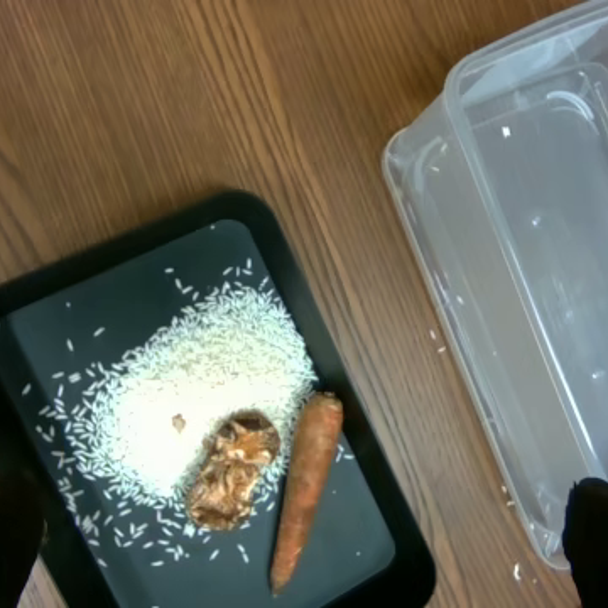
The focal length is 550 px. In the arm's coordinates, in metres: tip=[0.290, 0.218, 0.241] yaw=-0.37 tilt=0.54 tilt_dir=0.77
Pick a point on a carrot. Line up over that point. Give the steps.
Carrot: pixel (321, 412)
Going straight down, the gripper lands at: (207, 372)
Offset right in the picture ~ 0.066 m
Offset up in the picture ~ -0.023 m
Picture right, in the arm's axes = (cos(yaw), sin(yaw)) = (cos(-0.37), sin(-0.37)) = (0.932, -0.362)
Picture up, in the arm's axes = (-sin(yaw), cos(yaw)) = (0.362, 0.932)
Move = offset right * picture right + offset up * picture up = 0.066 * (0.932, -0.362) + (-0.023) * (0.362, 0.932) = (0.053, -0.045) m
Goal = tip + move = (0.290, 0.218) + (0.053, -0.045) = (0.343, 0.173) m
Length of the move = sqrt(0.053**2 + (-0.045)**2) = 0.070 m
Lined up to begin with (within 0.02 m)? 0.070 >= 0.02, so no
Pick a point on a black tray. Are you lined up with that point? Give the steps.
Black tray: pixel (9, 328)
Going straight down, the gripper lands at: (207, 372)
Offset right in the picture ~ -0.112 m
Offset up in the picture ~ 0.025 m
Picture right, in the arm's axes = (cos(yaw), sin(yaw)) = (cos(-0.37), sin(-0.37)) = (0.932, -0.362)
Picture up, in the arm's axes = (-sin(yaw), cos(yaw)) = (0.362, 0.932)
Move = offset right * picture right + offset up * picture up = -0.112 * (0.932, -0.362) + 0.025 * (0.362, 0.932) = (-0.095, 0.064) m
Goal = tip + move = (0.290, 0.218) + (-0.095, 0.064) = (0.195, 0.282) m
Length of the move = sqrt((-0.095)**2 + 0.064**2) = 0.115 m
Lined up (within 0.02 m)? 0.115 >= 0.02, so no
